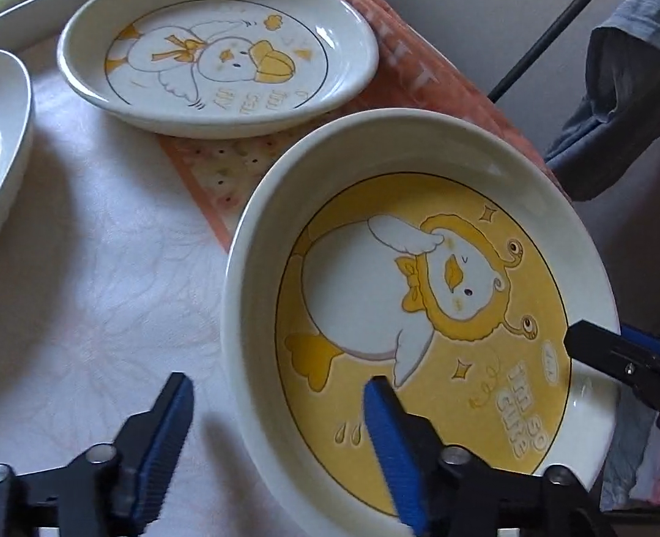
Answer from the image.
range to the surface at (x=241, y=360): 10.3 cm
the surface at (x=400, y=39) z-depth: 17.8 cm
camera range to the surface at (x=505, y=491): 6.7 cm
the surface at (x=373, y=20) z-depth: 18.3 cm
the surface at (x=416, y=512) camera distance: 7.0 cm
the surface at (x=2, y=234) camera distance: 11.4 cm
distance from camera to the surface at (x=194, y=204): 14.4 cm
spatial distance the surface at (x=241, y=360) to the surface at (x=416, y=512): 6.2 cm
